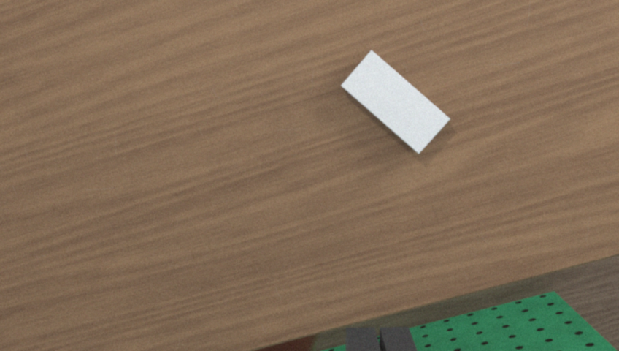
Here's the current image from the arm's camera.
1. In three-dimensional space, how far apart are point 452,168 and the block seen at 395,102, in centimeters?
Around 6.6 centimeters.
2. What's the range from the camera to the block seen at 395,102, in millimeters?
Approximately 397 millimeters.
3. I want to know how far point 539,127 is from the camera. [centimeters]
It's about 40.6 centimeters away.
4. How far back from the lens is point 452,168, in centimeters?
Around 41.5 centimeters.
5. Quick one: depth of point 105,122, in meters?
It's roughly 0.438 meters from the lens.
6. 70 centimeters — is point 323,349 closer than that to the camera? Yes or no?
No
